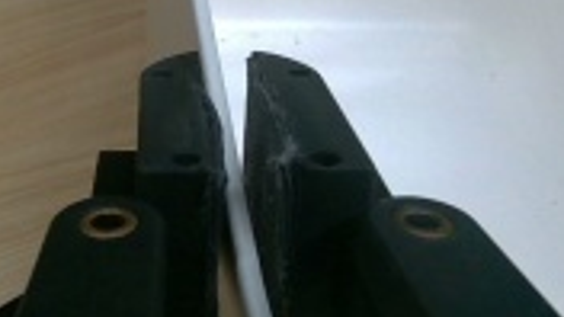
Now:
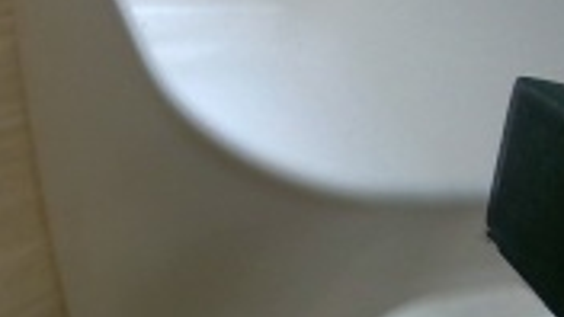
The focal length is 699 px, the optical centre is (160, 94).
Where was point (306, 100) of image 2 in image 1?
[488, 141]
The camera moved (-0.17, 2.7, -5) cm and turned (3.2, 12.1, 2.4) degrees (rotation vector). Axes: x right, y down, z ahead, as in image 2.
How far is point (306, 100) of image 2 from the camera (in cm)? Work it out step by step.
Match in image 1: (488, 141)
Lens distortion: small
Corrected for the turn = (488, 141) rotated by (-3.2, -12.1, -2.4) degrees = (325, 166)
Disparity in y = 166 − 100 = 66 px
Pixels from centre = 166 − 94 = 72 px
Depth = (focal length × move down − pixels from centre × move ahead) / disparity = (699 × 2.7 − 72 × (-5)) / 66 = (1887.3 − (-360)) / 66 = 2247.3 / 66 = 34.1 cm
